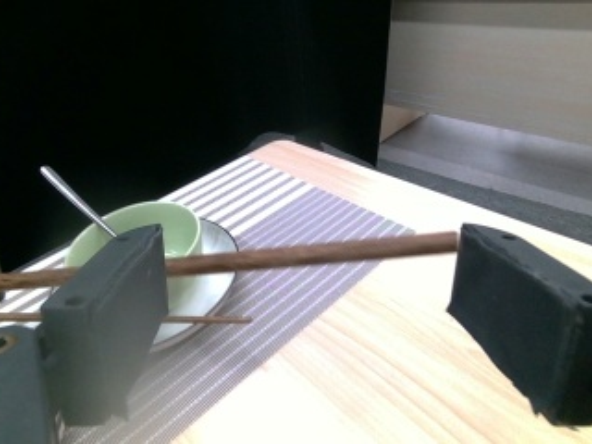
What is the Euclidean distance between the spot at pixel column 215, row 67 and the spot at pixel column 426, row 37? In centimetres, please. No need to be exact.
It comes to 81 cm.
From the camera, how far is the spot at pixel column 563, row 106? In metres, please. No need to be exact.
About 1.31 m.
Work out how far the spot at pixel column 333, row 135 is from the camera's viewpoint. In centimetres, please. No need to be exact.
Roughly 166 cm from the viewpoint.
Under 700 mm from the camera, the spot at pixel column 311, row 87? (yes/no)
No.
